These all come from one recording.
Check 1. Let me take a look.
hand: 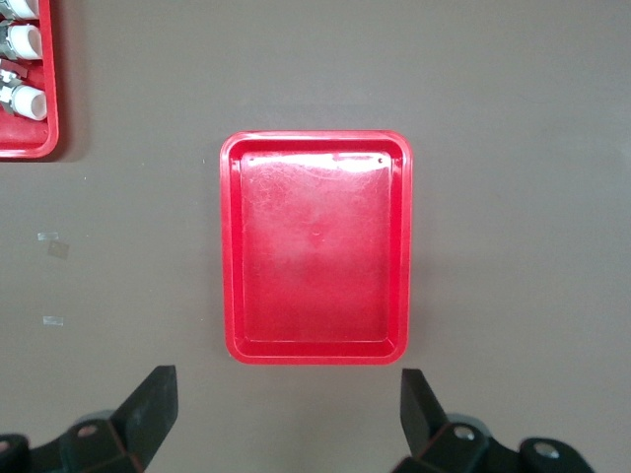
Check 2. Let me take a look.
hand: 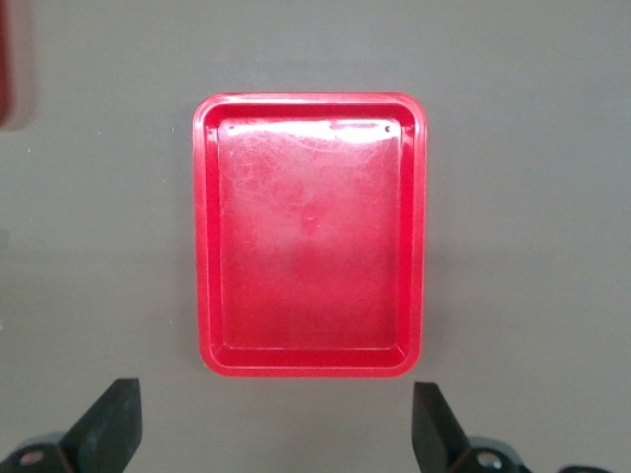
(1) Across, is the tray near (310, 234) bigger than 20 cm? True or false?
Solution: True.
